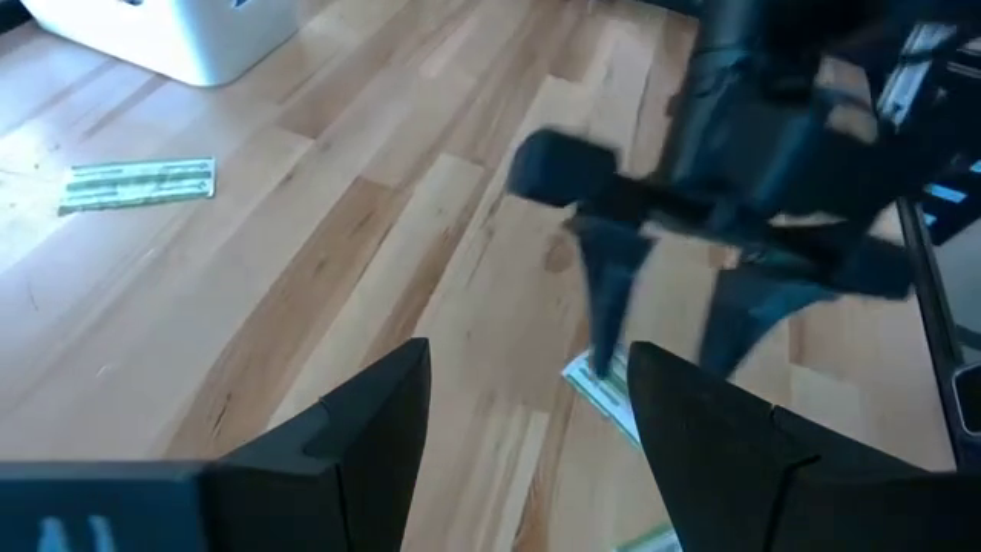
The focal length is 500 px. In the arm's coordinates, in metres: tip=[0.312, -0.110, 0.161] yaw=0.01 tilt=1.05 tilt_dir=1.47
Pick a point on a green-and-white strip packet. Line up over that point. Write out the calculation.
Green-and-white strip packet: pixel (141, 183)
Going straight down, the gripper lands at: (452, 533)
Offset right in the image ≈ -0.216 m
Offset up in the image ≈ 0.197 m
Image right, in the arm's axes = (cos(yaw), sin(yaw)) = (cos(0.01), sin(0.01)) = (1.000, 0.010)
Image up, in the arm's axes = (-sin(yaw), cos(yaw)) = (-0.010, 1.000)
Move = offset right * image right + offset up * image up = -0.216 * (1.000, 0.010) + 0.197 * (-0.010, 1.000) = (-0.218, 0.195) m
New position = tip + move = (0.312, -0.110) + (-0.218, 0.195) = (0.094, 0.085) m
Distance to move = sqrt((-0.218)^2 + 0.195^2) = 0.292 m
Lined up already (within 0.02 m)? 0.292 >= 0.02, so no
